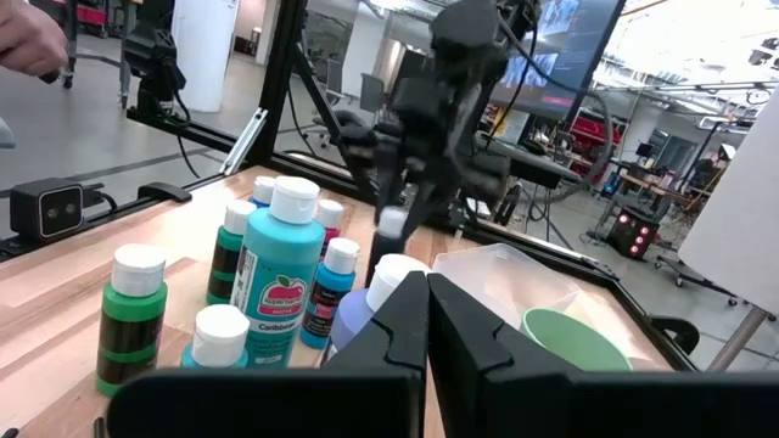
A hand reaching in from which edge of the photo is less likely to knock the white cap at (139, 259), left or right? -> right
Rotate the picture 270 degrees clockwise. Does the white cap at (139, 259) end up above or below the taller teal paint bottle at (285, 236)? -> below
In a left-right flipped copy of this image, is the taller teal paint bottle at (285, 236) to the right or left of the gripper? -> right
